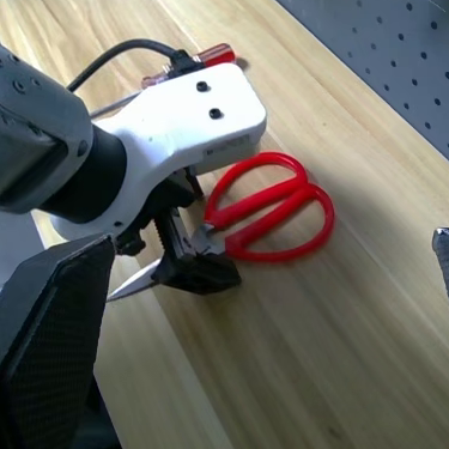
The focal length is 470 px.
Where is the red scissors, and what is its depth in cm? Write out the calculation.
Pixel: (297, 190)
Endpoints: (209, 196), (334, 221)
Size in the image = √((334 − 209)² + (221 − 196)²) = 127 px
True size ≈ 9.1 cm
Depth = focal length × true size / size in the image = 470 × 9.1 / 127 = 33.7 cm
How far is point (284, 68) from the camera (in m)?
0.412
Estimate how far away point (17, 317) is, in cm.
6.6
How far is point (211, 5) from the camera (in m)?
0.475
